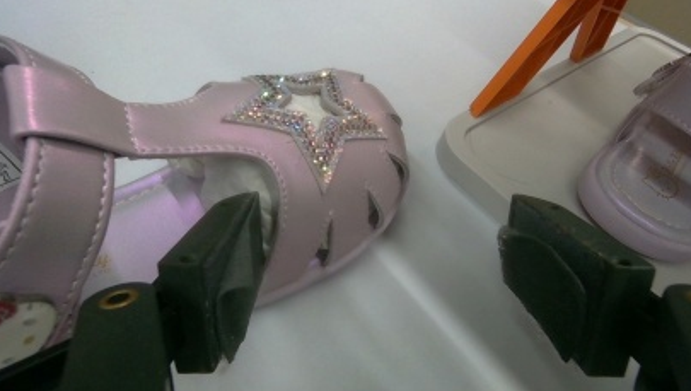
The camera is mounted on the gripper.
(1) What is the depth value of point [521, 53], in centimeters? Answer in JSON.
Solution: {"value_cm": 16.9}
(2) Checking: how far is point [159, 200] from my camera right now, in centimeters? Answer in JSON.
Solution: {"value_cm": 14.3}
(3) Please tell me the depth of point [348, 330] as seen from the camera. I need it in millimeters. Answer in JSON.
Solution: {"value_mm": 124}
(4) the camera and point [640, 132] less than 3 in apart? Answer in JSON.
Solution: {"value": false}
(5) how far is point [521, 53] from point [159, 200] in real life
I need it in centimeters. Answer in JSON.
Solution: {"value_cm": 16.9}
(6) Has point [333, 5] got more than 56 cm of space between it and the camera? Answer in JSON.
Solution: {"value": false}
